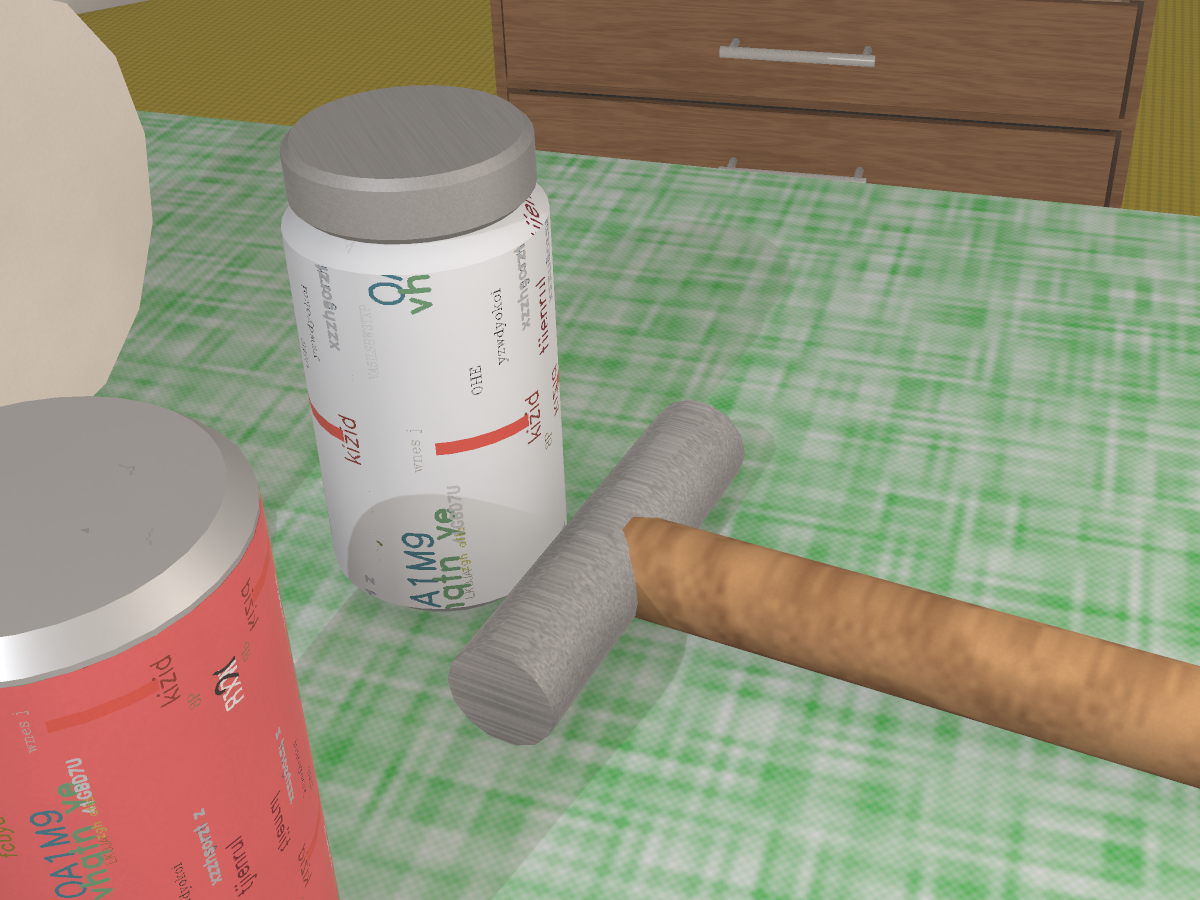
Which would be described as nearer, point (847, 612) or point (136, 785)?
point (136, 785)

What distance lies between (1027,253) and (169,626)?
39.7 centimetres

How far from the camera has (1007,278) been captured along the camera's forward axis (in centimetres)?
51.6

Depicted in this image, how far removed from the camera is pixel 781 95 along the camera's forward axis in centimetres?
154.9

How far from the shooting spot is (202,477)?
0.728 ft

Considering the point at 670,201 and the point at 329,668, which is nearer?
the point at 329,668

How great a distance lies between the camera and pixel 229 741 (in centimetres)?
22.0

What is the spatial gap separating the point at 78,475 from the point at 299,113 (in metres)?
2.84

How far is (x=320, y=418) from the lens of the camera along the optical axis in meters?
0.36

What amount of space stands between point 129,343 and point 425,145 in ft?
0.68

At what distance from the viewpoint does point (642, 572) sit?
36.1 cm

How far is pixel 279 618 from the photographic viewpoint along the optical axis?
233mm

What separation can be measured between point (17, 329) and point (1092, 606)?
0.26 metres

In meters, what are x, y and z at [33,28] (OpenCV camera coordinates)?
(-0.110, -0.082, 0.298)

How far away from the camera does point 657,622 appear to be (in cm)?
36.8

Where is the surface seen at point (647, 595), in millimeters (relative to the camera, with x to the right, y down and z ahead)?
(11, 34, 361)

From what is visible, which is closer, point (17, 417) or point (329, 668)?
point (17, 417)

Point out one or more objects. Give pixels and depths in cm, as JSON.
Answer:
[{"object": "hammer", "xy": [799, 621], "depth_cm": 34.6}]
